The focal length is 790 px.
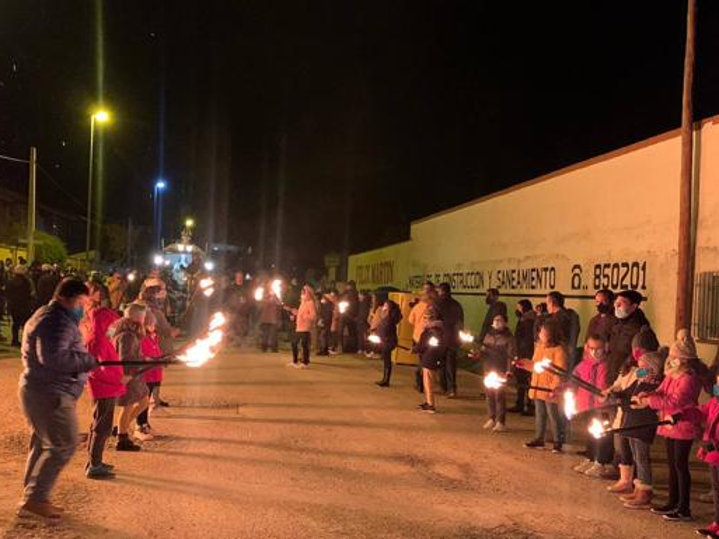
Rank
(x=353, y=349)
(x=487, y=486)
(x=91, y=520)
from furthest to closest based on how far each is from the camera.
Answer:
(x=353, y=349) > (x=487, y=486) > (x=91, y=520)

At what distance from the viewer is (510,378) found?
35.3 feet

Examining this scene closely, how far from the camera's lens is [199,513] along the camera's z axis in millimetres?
6382

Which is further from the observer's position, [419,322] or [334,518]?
[419,322]

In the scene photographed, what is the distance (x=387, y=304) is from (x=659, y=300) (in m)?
4.89

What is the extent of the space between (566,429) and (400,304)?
761 cm

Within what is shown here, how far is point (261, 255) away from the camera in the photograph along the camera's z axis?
6438 cm

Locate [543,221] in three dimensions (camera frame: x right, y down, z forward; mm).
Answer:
(4230, -1097, 18019)

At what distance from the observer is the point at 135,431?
30.2 ft

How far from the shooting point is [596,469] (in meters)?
8.30

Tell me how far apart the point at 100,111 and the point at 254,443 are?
80.7 feet

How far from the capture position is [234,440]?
30.2 feet

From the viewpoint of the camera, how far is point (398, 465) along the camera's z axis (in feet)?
27.3

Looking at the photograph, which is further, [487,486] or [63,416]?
[487,486]

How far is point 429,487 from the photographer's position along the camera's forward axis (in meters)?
7.47

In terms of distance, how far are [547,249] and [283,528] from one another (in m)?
12.6

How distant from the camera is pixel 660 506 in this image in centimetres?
715

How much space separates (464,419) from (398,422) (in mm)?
1097

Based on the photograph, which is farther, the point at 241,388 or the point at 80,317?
the point at 241,388

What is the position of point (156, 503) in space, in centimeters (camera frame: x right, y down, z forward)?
(-170, 196, 661)

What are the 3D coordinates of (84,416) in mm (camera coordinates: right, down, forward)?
(-3563, 1910, 10285)

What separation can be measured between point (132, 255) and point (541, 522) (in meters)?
54.8

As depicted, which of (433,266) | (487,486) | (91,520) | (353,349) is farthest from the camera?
(433,266)
